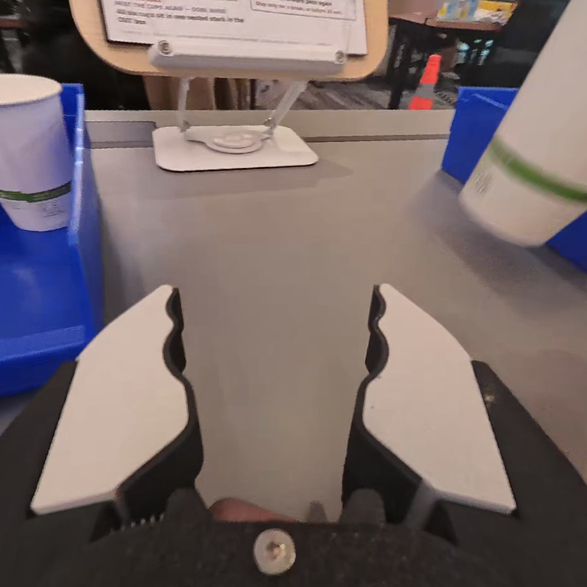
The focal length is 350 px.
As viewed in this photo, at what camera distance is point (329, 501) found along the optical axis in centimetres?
17.4

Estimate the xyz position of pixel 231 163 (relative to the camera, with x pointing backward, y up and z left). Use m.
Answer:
(-0.476, 0.173, 0.086)

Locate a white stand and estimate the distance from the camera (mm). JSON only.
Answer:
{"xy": [235, 147], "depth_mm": 506}

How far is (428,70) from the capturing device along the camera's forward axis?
171.1cm

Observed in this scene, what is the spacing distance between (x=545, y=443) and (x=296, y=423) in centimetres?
15.2

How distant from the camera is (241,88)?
184.9 cm

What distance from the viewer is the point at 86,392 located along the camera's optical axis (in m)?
0.076

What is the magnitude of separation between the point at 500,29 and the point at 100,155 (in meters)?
2.915

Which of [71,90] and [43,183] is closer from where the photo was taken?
[43,183]

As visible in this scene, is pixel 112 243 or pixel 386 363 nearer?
pixel 386 363

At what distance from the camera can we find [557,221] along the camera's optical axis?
209 mm

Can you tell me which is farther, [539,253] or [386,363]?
[539,253]

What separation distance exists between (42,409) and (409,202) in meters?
0.447

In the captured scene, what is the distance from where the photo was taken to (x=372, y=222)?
400 mm

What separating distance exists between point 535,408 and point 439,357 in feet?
0.635

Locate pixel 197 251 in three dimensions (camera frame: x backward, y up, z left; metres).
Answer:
(-0.325, 0.038, 0.091)

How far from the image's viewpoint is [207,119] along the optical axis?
2.034 feet

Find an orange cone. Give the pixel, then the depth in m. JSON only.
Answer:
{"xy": [426, 85], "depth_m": 1.741}

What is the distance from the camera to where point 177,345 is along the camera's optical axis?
0.100m
